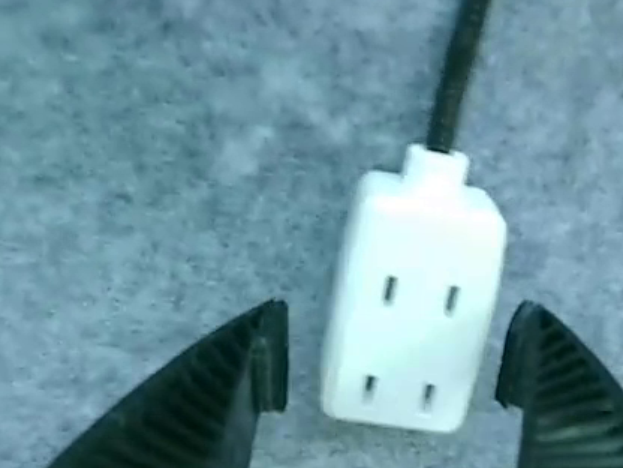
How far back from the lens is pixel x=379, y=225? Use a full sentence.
By my estimate, pixel x=379, y=225 is 13.4 centimetres from the camera.

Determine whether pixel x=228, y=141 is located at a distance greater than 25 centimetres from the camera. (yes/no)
No.

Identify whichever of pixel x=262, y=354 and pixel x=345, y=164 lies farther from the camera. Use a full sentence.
Between pixel x=262, y=354 and pixel x=345, y=164, the greater distance from the camera belongs to pixel x=345, y=164.

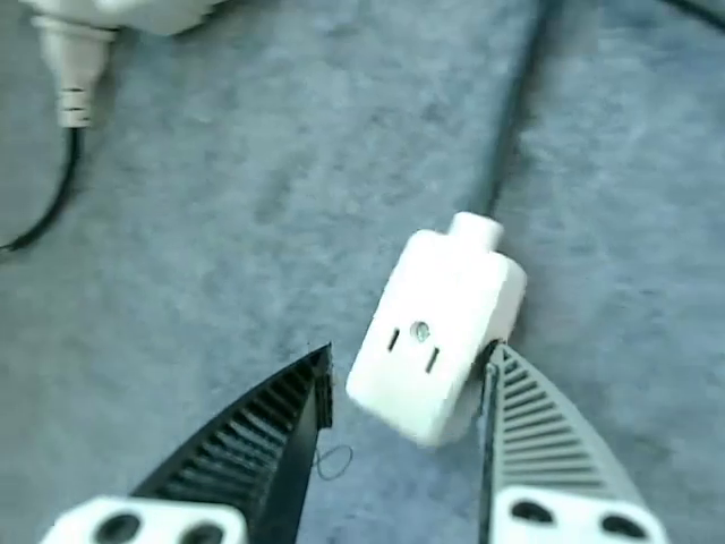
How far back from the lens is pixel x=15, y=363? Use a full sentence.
By my estimate, pixel x=15, y=363 is 26.5 centimetres from the camera.

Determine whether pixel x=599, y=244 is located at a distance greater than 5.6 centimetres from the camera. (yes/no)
Yes.

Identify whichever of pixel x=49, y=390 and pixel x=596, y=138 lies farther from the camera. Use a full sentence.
Between pixel x=49, y=390 and pixel x=596, y=138, the greater distance from the camera belongs to pixel x=49, y=390.

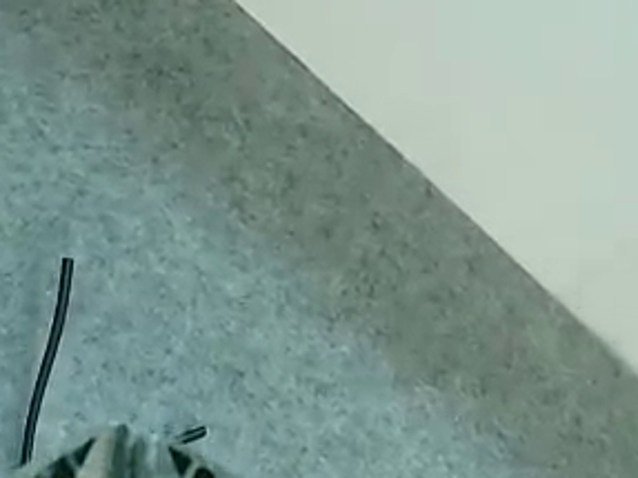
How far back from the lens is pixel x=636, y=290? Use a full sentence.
By my estimate, pixel x=636, y=290 is 53.5 centimetres from the camera.

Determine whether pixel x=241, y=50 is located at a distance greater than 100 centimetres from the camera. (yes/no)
No.

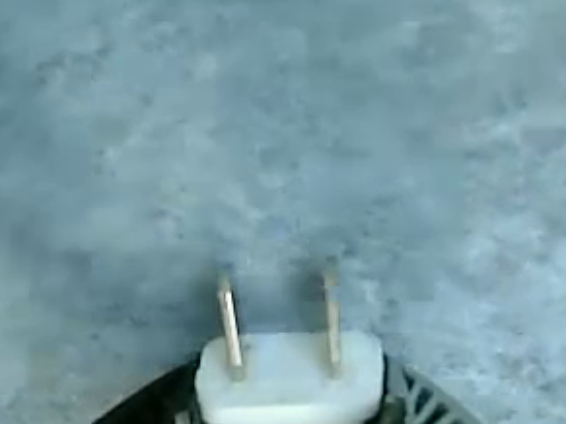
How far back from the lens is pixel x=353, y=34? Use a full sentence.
By my estimate, pixel x=353, y=34 is 10.4 centimetres from the camera.

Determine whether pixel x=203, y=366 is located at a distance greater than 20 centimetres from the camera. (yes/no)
No.

